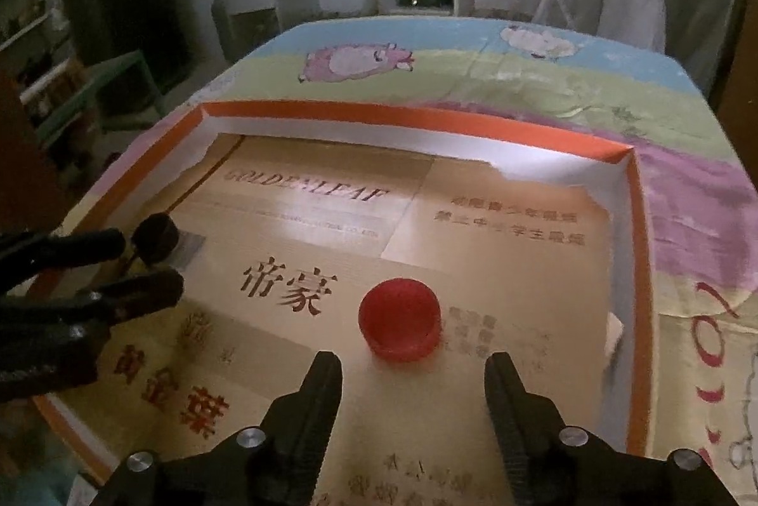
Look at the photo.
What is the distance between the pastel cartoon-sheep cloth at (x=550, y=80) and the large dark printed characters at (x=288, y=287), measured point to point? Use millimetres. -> 279 millimetres
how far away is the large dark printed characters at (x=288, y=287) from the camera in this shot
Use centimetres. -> 17.0 centimetres
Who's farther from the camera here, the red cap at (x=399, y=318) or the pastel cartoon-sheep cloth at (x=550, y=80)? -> the pastel cartoon-sheep cloth
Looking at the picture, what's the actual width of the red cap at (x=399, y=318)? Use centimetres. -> 3.1 centimetres
